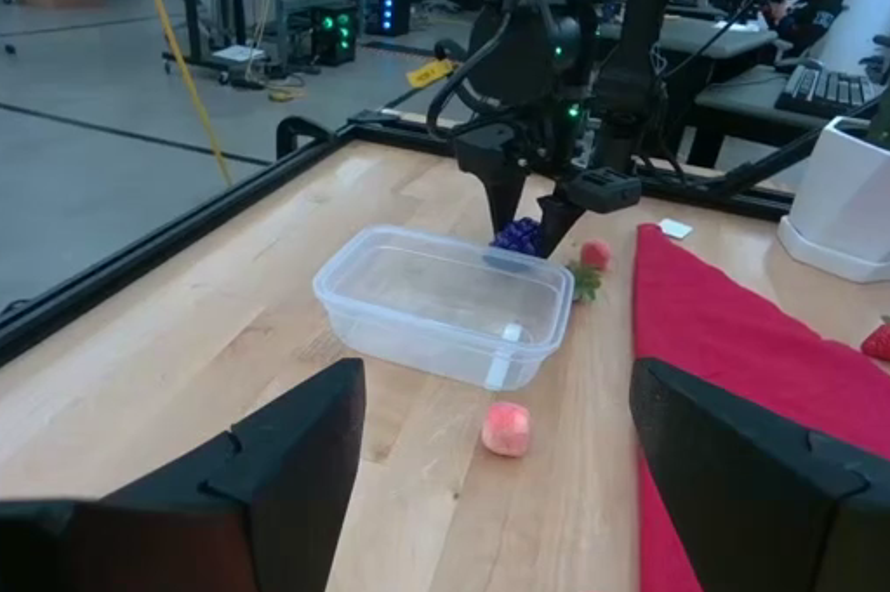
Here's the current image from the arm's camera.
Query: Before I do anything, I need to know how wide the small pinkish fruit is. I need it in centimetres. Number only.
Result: 2.7
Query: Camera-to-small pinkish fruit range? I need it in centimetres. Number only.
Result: 32.4
